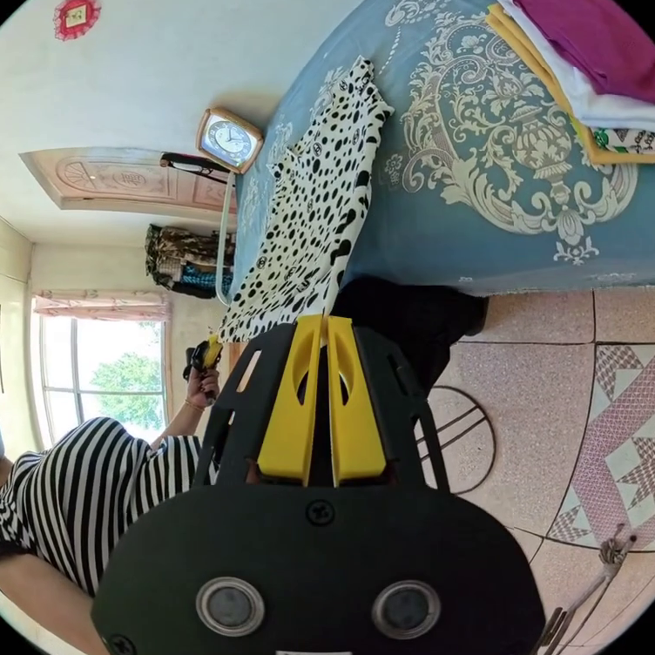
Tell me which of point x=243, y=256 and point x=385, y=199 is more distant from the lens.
It would be point x=243, y=256.

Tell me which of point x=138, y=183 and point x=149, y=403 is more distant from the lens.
It would be point x=149, y=403.

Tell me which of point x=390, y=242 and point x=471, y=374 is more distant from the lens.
It would be point x=471, y=374.

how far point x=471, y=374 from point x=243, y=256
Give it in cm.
Around 111.0 cm, point to point.

